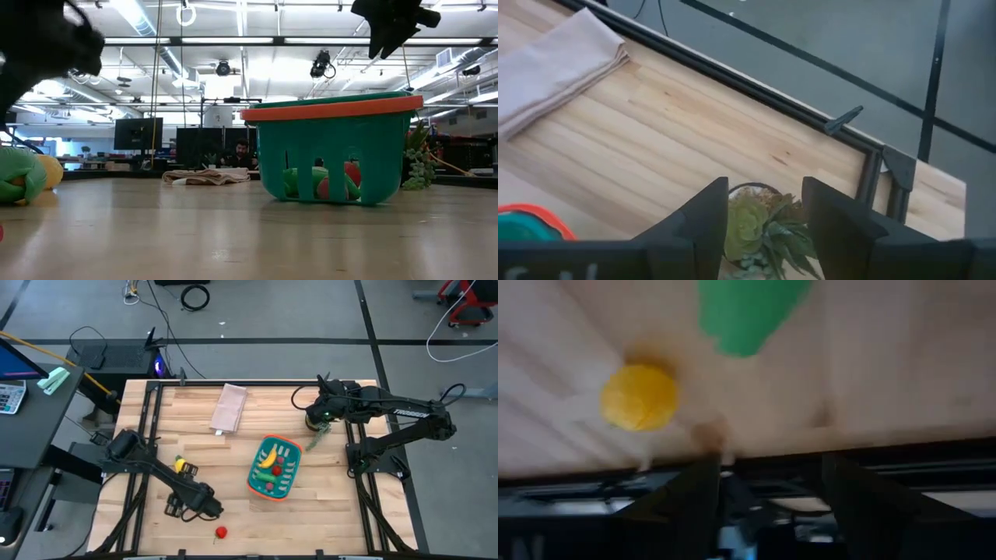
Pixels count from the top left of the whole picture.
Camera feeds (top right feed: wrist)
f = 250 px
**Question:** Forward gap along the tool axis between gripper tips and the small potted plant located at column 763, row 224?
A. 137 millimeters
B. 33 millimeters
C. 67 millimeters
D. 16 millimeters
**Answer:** A.

